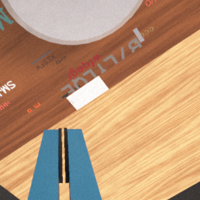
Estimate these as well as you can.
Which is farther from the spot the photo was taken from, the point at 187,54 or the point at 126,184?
The point at 126,184

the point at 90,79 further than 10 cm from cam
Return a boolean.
True

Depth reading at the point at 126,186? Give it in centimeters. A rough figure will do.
28 cm

